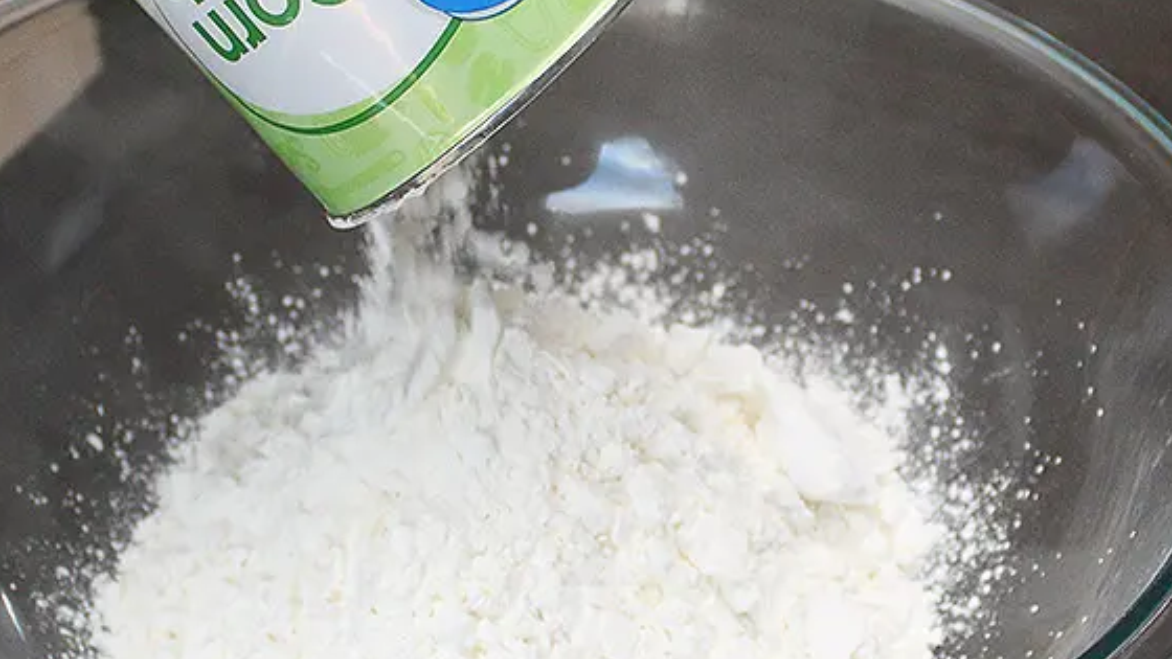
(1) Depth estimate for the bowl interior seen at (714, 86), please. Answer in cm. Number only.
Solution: 53.8
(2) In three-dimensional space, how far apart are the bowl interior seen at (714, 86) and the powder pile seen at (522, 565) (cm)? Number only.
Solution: 11.5
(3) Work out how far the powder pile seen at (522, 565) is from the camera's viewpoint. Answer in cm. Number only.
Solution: 48.8
